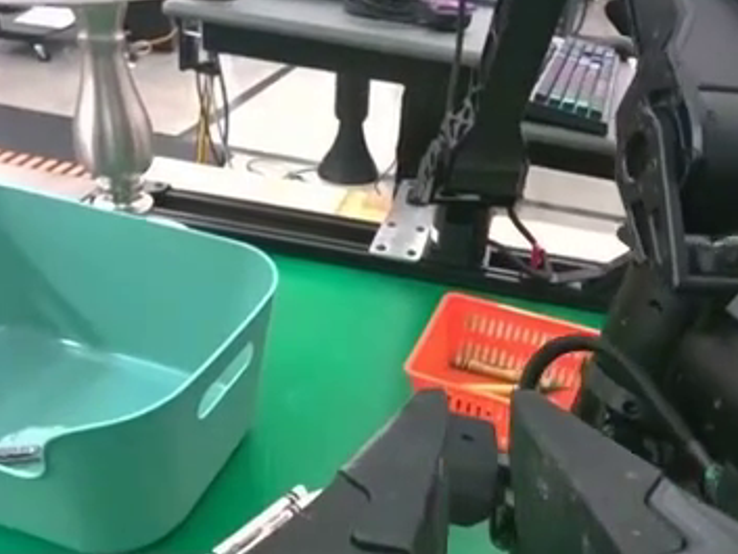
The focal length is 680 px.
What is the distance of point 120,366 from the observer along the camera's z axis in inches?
20.33

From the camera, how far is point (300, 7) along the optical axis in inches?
40.66

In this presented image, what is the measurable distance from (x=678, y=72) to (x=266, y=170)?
9.025 feet

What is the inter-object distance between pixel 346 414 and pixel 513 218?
0.281 meters

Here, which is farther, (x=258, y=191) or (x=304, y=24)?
(x=304, y=24)

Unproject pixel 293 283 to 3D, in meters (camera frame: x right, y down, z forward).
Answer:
(-0.069, 0.006, 0.641)

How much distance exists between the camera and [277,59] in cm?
100.7

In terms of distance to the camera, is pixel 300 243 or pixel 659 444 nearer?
pixel 659 444

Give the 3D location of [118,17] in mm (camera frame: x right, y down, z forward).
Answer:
(-177, -184, 502)

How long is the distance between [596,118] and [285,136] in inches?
98.48

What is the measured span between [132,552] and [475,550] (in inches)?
7.77

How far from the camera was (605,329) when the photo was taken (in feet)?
0.919

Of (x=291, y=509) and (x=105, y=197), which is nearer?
(x=291, y=509)

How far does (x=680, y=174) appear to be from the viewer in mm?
234

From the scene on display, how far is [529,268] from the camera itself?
654 millimetres

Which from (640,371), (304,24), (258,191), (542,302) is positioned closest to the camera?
(640,371)

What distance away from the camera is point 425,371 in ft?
1.604

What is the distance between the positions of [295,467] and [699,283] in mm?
300

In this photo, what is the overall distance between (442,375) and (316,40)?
609 mm

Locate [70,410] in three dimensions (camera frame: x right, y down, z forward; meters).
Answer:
(-0.203, 0.092, 0.475)

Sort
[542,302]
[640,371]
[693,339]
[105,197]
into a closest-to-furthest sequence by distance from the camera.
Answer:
1. [693,339]
2. [640,371]
3. [105,197]
4. [542,302]

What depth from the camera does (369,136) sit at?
2.964m

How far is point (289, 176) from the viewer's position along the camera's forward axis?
287.7cm
